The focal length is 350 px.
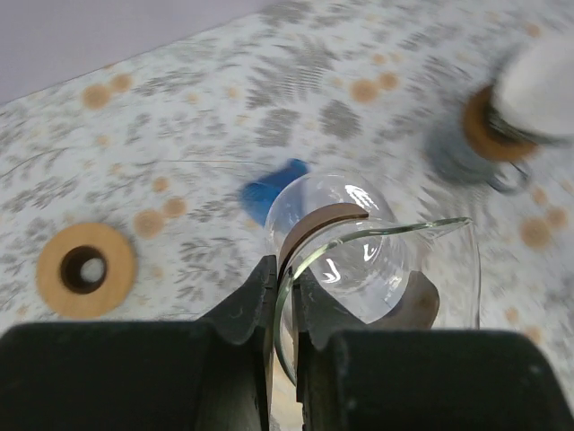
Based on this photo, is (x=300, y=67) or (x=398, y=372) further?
(x=300, y=67)

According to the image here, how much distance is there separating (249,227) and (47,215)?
27.3 cm

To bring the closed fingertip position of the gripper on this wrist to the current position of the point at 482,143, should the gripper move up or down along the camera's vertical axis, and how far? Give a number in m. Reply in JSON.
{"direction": "up", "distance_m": 0.104}

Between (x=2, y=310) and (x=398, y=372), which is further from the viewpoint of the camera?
(x=2, y=310)

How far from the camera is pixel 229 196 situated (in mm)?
481

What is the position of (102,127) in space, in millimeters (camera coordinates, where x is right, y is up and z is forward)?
(-262, 128, 490)

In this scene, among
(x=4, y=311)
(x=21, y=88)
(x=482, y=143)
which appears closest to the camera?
(x=482, y=143)

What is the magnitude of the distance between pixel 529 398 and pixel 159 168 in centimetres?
50.3

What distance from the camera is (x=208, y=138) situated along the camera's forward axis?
49.3 cm

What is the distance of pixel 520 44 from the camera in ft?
1.755

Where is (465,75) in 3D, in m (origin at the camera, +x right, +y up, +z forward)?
(0.267, 0.216, 0.523)

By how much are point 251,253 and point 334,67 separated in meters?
0.299

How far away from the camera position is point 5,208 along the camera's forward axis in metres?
0.467

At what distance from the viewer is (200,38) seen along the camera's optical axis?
20.38 inches

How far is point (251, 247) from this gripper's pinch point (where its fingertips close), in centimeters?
32.5

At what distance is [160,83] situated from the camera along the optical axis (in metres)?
0.504

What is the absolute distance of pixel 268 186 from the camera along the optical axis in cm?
44.4

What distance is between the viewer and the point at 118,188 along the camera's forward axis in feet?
1.565

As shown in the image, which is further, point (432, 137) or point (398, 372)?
point (432, 137)

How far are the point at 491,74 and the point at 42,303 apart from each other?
2.339 ft

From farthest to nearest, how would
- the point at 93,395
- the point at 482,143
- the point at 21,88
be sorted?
the point at 21,88 > the point at 482,143 > the point at 93,395

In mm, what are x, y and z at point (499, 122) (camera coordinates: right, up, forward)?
(228, 104, 374)

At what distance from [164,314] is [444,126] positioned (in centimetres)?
47.1

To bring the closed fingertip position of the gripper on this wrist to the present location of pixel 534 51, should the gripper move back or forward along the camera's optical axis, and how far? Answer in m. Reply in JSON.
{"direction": "forward", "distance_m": 0.172}

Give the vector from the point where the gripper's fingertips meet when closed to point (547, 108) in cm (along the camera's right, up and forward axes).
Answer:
(24.1, 12.1, 17.0)

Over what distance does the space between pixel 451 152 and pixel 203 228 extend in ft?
1.119

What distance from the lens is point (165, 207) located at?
0.475 meters
